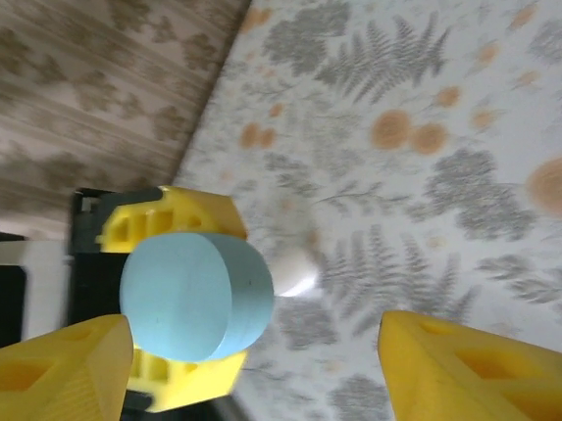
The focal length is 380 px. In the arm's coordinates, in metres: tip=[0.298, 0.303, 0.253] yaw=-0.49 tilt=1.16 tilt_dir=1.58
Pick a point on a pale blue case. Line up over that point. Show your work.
Pale blue case: at (193, 296)
Going straight down, the gripper lands at: (537, 362)
Gap right in the picture ≈ -0.025 m
Gap up in the picture ≈ 0.013 m
Picture right, in the arm's axes = (cos(yaw), sin(yaw)) = (cos(-0.49), sin(-0.49)) = (0.882, -0.471)
Picture up, in the arm's axes = (-sin(yaw), cos(yaw)) = (0.471, 0.882)
Move = gap right * picture right + gap up * picture up = -0.025 * (0.882, -0.471) + 0.013 * (0.471, 0.882) = (-0.016, 0.023) m
Goal = tip + move = (0.298, 0.303) + (-0.016, 0.023) = (0.282, 0.326) m
Length of the move = sqrt((-0.016)^2 + 0.023^2) = 0.028 m
Already lined up (within 0.02 m)? 0.028 >= 0.02, so no
